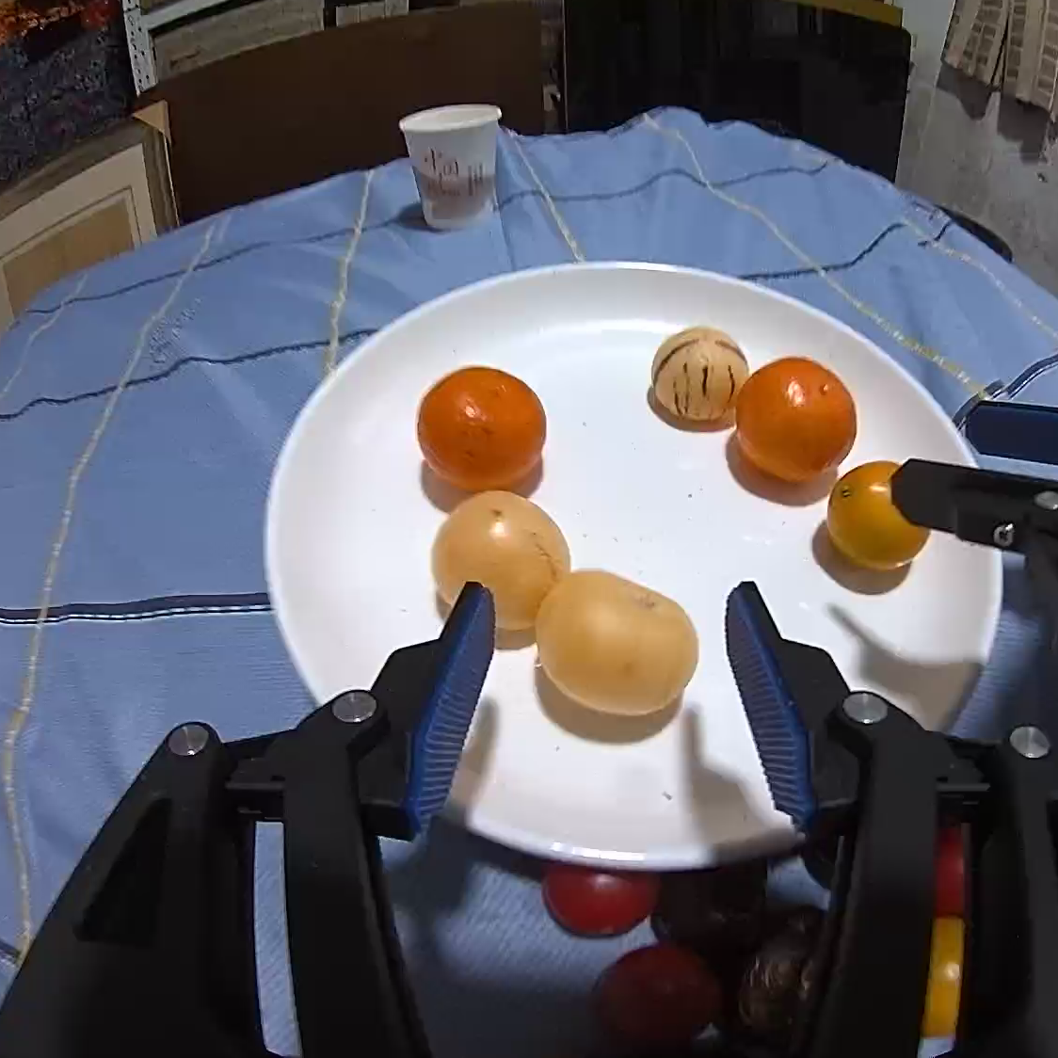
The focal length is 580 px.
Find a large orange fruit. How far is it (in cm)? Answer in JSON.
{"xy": [796, 414], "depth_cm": 19.5}
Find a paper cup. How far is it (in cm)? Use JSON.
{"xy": [452, 142], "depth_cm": 33.8}
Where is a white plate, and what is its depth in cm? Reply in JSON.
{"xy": [645, 499], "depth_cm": 21.3}
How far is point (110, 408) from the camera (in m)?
0.248
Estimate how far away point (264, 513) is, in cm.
20.6
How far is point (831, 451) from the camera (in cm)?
19.7
